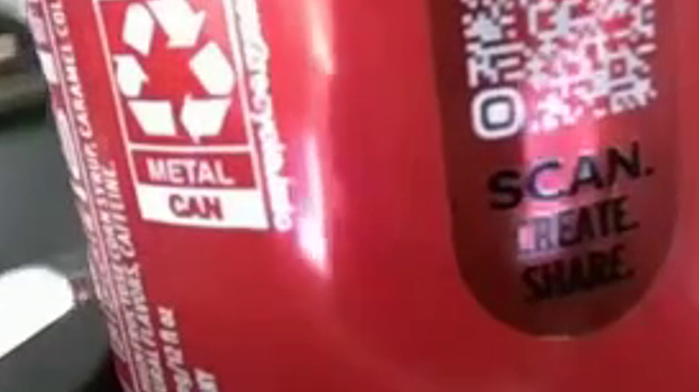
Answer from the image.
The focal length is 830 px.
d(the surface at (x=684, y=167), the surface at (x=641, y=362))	16 mm
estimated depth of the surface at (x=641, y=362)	67 mm
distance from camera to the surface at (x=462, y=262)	62 mm
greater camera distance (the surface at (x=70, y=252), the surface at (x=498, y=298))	the surface at (x=70, y=252)
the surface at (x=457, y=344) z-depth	64 mm
